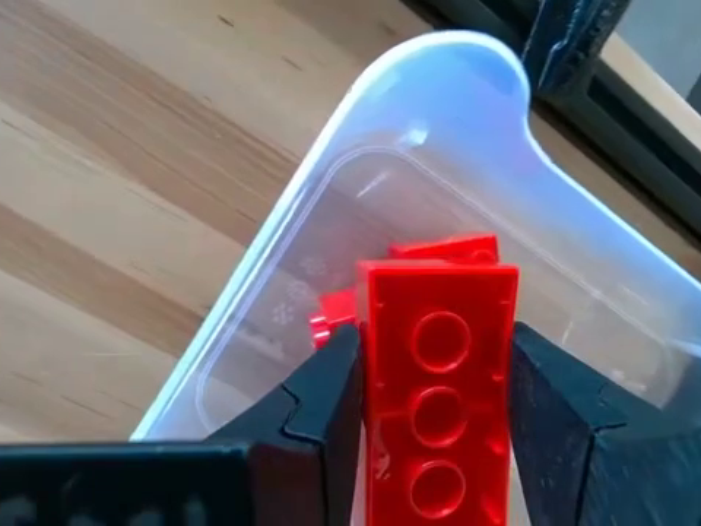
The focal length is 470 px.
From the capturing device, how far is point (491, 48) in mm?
83

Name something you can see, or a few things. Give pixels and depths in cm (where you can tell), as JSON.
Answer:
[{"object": "clear bin", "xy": [551, 252]}, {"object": "long red block", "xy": [435, 373], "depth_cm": 9.0}]

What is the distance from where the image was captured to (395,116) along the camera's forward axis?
16.0 centimetres

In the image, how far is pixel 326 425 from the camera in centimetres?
6.5

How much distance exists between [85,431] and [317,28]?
0.153 metres

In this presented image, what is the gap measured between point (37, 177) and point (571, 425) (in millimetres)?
159

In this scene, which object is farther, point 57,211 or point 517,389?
point 57,211

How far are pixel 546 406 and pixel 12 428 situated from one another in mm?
166

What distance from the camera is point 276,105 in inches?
6.17

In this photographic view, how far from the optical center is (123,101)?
15.0 cm

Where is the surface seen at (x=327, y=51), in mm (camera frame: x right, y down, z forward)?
(-7, -69, 157)

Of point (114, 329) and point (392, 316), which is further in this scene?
point (114, 329)

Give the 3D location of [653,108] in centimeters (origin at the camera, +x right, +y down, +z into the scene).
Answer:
(10.7, -5.4, 15.8)

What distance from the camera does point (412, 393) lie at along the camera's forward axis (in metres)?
0.091

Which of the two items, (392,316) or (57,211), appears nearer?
(392,316)

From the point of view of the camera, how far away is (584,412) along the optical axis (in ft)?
0.209

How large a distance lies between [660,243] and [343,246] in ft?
0.435

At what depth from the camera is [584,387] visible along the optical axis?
71 mm
